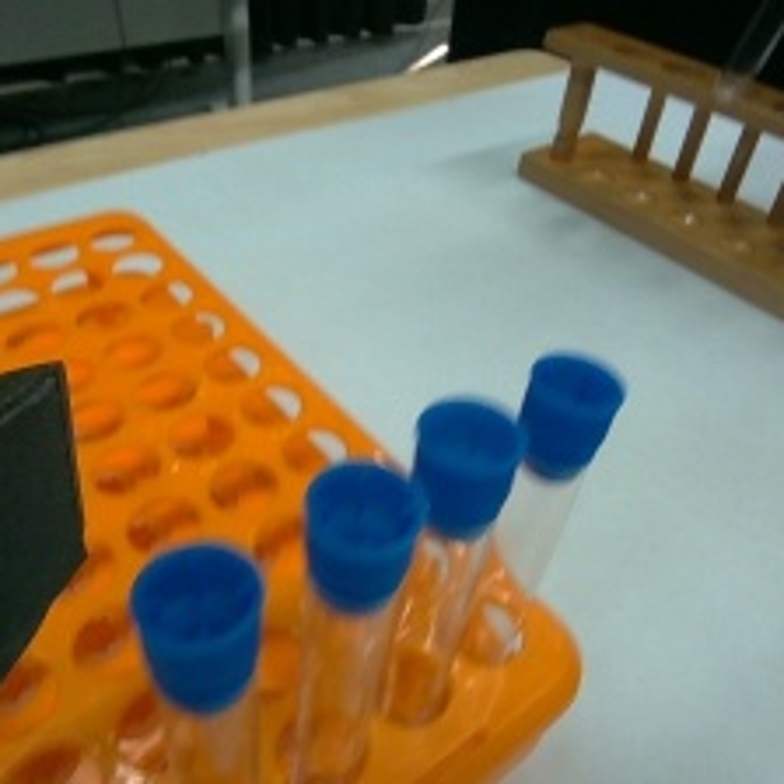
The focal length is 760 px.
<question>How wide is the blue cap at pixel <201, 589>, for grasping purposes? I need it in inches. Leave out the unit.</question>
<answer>0.6</answer>
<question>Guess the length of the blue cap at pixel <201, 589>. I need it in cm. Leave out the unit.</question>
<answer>2.1</answer>
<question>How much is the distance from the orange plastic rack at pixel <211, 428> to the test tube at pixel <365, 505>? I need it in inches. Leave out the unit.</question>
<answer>4.8</answer>
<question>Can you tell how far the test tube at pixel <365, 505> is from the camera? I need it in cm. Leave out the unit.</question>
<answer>10.5</answer>
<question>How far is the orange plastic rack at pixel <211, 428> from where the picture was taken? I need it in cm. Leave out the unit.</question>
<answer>21.8</answer>
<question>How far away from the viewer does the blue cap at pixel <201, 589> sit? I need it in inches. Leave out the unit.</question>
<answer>3.8</answer>
